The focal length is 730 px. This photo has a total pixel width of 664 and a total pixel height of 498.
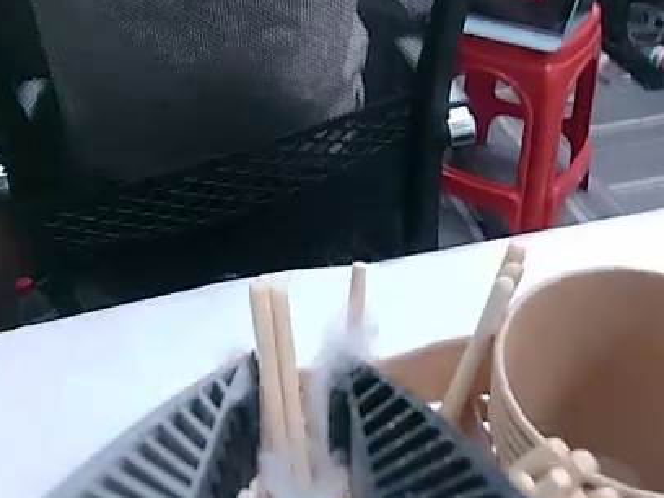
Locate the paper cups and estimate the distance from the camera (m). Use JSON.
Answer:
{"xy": [643, 394], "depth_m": 0.247}

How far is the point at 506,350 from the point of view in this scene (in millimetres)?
216

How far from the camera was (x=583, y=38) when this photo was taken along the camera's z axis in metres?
1.448

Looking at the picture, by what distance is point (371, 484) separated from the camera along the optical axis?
0.325 feet

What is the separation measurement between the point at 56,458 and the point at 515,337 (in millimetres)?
276

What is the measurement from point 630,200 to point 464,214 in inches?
16.17

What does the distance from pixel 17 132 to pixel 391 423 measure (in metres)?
0.571

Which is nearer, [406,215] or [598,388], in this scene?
[598,388]

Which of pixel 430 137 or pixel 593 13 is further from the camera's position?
pixel 593 13

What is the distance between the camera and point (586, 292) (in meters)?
0.230

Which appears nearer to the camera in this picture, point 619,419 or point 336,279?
point 619,419

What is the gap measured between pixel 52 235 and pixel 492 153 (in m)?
1.296

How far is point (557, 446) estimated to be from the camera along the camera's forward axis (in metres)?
0.179

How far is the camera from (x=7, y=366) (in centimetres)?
43.6

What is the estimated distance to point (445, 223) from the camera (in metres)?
1.672

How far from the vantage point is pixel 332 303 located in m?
0.461

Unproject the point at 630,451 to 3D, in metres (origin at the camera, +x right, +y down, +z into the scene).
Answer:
(0.102, 0.069, 0.259)

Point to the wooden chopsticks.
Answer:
[274, 342]

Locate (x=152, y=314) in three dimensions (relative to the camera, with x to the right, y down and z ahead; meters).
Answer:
(-0.114, 0.042, 0.463)
